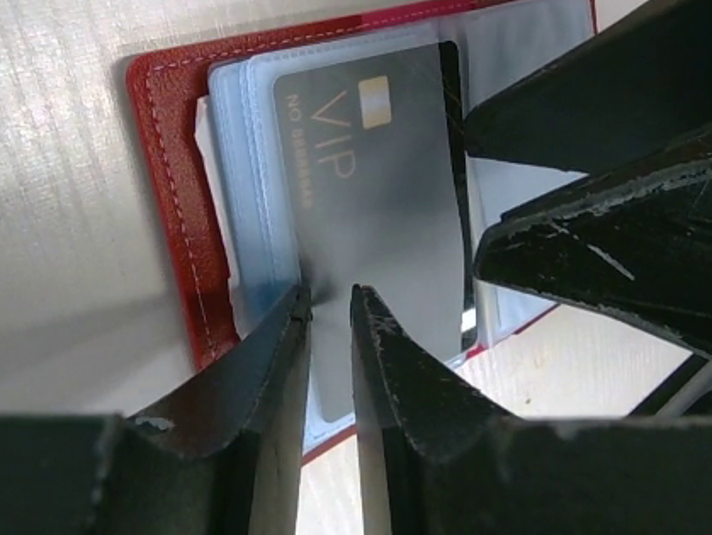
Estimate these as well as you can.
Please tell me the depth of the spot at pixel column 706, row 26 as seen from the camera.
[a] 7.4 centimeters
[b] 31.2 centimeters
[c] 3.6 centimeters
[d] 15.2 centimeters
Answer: d
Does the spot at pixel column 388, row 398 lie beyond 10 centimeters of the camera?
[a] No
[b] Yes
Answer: a
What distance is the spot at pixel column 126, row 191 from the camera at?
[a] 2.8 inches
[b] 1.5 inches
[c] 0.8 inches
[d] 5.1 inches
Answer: d
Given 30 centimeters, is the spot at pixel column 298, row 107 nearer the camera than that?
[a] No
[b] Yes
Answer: b
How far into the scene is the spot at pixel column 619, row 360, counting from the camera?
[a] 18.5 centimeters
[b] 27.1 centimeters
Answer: b
